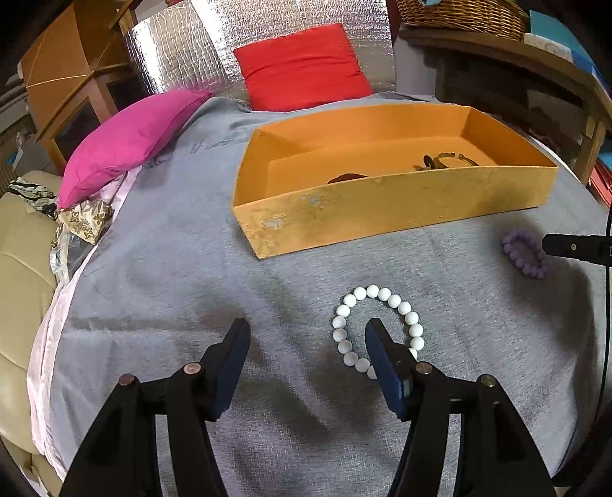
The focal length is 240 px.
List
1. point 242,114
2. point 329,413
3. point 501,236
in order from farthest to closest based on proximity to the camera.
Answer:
point 242,114 → point 501,236 → point 329,413

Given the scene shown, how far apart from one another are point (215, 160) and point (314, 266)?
328 mm

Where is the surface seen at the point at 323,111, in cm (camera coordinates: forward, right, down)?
(28.0, 2.4, -21.1)

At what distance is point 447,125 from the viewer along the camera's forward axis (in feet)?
0.946

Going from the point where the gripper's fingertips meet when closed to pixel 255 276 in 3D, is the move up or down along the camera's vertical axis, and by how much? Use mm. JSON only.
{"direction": "up", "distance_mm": 22}

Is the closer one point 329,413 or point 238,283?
point 329,413

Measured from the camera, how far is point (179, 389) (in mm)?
61

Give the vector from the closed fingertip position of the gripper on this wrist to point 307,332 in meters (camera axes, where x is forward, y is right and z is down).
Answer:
(0.034, 0.002, 0.016)

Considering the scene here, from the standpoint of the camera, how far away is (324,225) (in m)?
0.188

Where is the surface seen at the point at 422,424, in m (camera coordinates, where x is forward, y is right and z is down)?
(0.048, 0.033, 0.046)

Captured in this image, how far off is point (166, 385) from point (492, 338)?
196 mm

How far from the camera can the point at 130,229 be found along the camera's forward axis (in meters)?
0.328

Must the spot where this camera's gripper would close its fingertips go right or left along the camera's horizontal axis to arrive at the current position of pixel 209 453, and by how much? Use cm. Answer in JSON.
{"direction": "left", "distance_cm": 2.5}

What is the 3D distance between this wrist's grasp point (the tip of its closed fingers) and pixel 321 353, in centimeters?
3.6

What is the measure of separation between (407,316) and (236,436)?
14.4 cm

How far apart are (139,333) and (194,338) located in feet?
0.252

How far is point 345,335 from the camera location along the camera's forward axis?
15.4 centimetres

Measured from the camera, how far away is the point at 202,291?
0.685ft

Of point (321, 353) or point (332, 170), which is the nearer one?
point (321, 353)

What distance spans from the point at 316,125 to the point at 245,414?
34.7 cm

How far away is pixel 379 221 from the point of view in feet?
0.620

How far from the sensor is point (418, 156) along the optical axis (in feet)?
0.889

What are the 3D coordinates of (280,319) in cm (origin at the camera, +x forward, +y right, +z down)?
(17.6, -1.9, 4.3)

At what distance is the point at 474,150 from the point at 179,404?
1.408 ft

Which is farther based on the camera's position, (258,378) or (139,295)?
(139,295)

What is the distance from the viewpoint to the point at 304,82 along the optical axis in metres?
0.579

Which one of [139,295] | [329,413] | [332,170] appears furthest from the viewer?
[332,170]
